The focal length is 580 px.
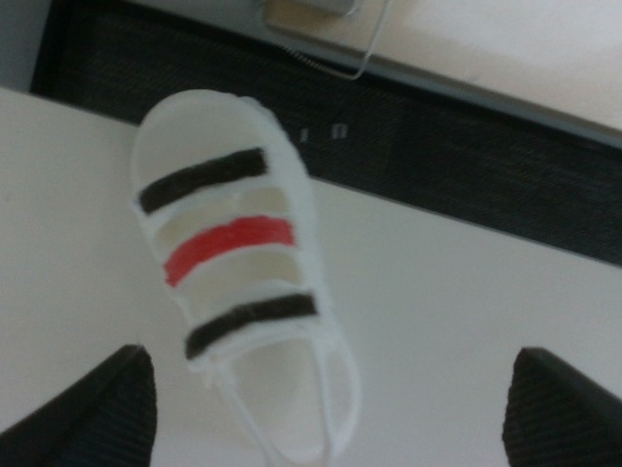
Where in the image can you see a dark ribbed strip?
(509, 155)

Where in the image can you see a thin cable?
[368,55]

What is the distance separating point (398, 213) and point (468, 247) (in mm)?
29

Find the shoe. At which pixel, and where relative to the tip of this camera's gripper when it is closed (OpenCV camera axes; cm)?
(236, 260), offset (-2.6, -2.5, 5.5)

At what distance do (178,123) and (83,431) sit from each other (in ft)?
0.42

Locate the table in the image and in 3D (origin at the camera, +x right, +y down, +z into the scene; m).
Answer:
(3, 234), at (-0.116, 0.000, 0.219)

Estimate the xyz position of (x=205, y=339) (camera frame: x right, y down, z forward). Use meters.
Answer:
(-0.030, 0.030, 0.164)

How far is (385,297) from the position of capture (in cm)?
22.3

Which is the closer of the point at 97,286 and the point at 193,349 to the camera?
the point at 193,349

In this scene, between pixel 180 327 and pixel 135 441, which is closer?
pixel 135 441

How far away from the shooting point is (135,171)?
20.5 cm

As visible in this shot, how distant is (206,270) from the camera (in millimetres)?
175

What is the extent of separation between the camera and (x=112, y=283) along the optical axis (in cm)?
22.1

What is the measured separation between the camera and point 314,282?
8.53 inches

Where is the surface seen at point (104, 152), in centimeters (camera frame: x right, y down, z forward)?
(-7.8, -3.0, 21.8)

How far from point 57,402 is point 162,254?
0.309 feet

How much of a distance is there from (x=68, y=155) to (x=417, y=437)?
0.558ft

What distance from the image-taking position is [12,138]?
0.22 metres

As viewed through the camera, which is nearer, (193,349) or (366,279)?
(193,349)

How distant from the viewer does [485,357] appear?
0.740 ft

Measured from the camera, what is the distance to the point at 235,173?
0.18m
